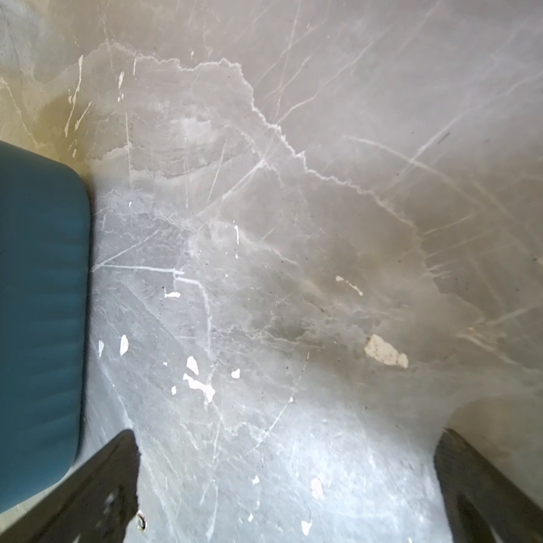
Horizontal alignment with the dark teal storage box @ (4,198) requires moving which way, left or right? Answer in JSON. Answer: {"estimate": "left"}
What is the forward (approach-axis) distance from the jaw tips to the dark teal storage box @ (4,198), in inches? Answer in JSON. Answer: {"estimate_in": 4.6}
